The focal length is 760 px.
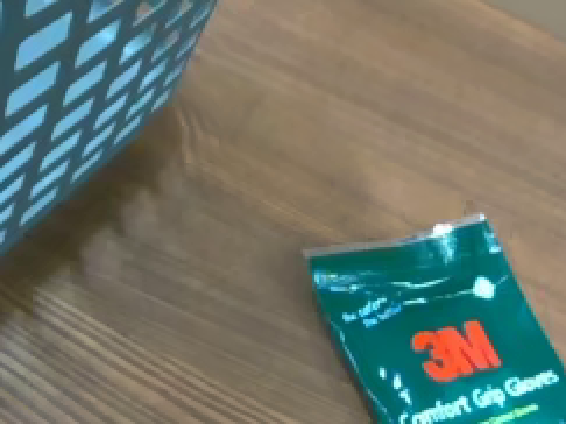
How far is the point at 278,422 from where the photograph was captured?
1.292 ft

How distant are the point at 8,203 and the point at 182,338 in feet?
0.408

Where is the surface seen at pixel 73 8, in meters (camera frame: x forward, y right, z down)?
(0.237, -0.068, -0.066)

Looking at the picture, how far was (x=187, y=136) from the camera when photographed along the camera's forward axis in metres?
0.493

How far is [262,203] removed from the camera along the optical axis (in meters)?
0.479

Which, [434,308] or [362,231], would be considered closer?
[434,308]

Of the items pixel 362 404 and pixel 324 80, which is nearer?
pixel 362 404

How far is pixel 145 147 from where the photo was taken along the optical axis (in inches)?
18.73

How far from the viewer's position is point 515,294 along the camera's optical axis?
478 mm

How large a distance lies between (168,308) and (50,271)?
0.066 metres

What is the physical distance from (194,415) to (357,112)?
0.897ft

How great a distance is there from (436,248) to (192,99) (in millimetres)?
191

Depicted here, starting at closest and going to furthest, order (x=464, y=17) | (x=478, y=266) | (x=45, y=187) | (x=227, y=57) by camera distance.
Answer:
1. (x=45, y=187)
2. (x=478, y=266)
3. (x=227, y=57)
4. (x=464, y=17)

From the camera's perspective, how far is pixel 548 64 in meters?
0.703

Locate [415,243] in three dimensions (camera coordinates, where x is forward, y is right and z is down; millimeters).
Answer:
(477, 82, 19)

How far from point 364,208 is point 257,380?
0.504 feet

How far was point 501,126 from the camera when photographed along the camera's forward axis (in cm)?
61.7

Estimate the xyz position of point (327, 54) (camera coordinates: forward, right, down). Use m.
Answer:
(0.601, 0.035, -0.127)

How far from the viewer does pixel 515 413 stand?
0.429 m

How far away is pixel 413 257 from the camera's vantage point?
0.470 m

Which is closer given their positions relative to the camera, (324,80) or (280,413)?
(280,413)

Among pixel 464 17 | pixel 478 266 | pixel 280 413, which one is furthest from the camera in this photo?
pixel 464 17

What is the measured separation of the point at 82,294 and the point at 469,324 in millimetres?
223
